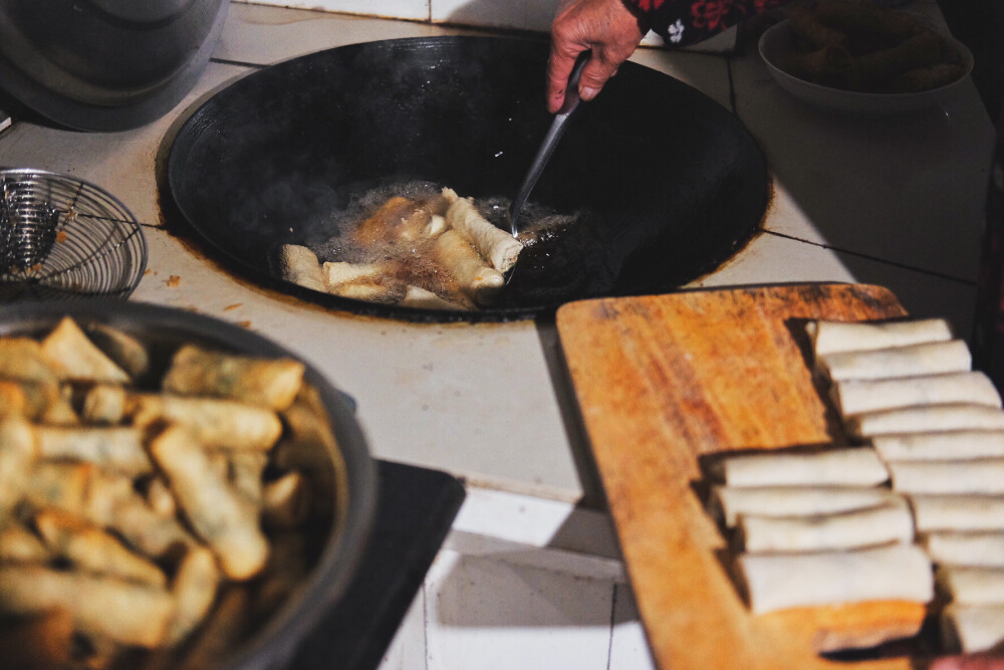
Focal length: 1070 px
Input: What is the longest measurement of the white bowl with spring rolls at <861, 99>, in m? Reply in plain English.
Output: It comes to about 0.202 meters.
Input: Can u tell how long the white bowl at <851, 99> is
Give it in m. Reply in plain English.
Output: I'd guess 0.196 meters.
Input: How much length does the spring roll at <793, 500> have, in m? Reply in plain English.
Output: About 0.133 meters.
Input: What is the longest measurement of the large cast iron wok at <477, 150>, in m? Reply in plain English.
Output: My estimate is 0.637 meters.
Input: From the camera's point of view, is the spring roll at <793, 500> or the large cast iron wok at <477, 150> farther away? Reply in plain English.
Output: The large cast iron wok is more distant.
